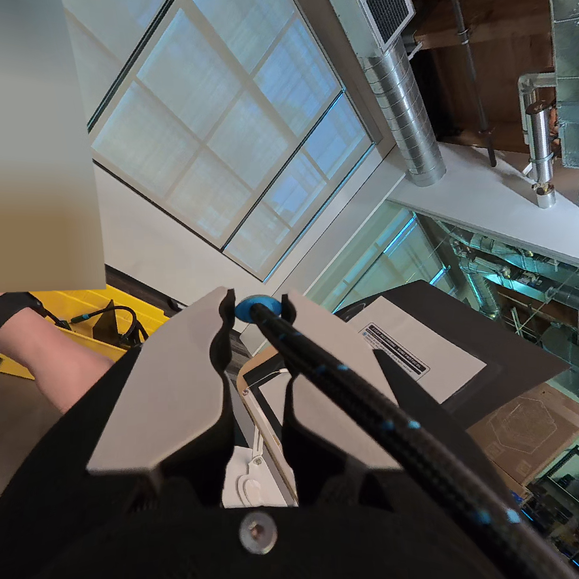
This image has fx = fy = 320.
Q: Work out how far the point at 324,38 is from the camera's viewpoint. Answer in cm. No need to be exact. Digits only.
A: 301
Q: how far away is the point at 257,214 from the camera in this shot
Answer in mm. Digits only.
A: 3529
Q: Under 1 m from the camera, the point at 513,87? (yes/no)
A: no
